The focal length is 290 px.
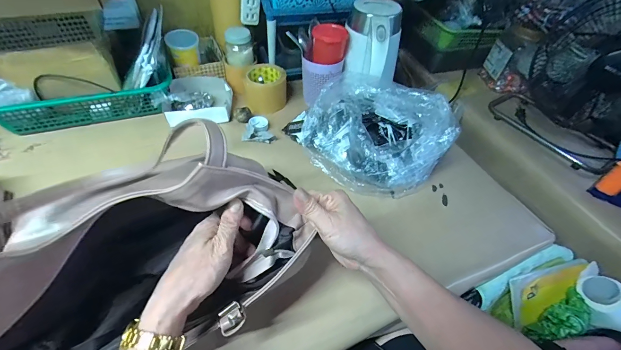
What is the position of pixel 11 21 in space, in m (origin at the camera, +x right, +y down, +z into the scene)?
(-0.515, -0.264, 0.505)

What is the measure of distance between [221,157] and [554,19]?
90.9 cm

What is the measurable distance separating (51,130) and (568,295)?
107.5cm

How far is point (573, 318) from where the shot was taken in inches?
18.65

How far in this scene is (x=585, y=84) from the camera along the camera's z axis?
66.9 cm

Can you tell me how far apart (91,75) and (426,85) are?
2.956 ft

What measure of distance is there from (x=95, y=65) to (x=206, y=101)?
0.223 meters

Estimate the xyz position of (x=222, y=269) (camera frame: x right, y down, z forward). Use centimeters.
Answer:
(-8.4, 9.1, 28.3)

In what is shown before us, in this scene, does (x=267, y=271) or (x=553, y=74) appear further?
(x=553, y=74)

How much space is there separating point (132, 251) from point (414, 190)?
452mm

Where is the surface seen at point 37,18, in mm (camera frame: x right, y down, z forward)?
(-473, -271, 507)

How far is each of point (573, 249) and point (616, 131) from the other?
30.6cm

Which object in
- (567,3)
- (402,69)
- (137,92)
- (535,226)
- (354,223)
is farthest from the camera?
(402,69)

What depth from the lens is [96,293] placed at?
1.082 feet

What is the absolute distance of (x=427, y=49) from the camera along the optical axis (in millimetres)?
915

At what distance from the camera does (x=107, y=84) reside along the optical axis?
637 millimetres

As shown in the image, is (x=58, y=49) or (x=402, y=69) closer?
(x=58, y=49)

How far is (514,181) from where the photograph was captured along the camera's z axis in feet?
2.321

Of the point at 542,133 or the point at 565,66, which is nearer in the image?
the point at 565,66

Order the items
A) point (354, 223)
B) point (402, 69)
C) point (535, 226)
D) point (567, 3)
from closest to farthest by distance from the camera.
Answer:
point (354, 223) < point (535, 226) < point (567, 3) < point (402, 69)

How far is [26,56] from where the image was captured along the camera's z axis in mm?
549

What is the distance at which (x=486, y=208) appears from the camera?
1.900 ft

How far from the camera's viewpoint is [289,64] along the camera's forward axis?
32.93 inches
